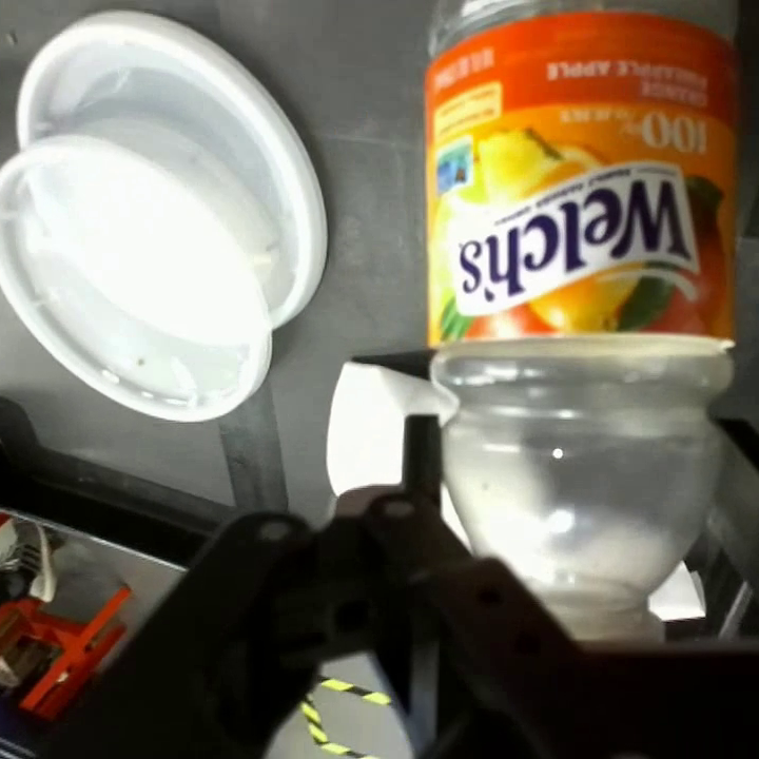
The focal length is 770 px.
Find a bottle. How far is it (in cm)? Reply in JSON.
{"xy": [582, 88], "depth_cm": 13.3}
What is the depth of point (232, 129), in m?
0.250
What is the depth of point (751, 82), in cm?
19.6
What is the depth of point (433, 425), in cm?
15.6
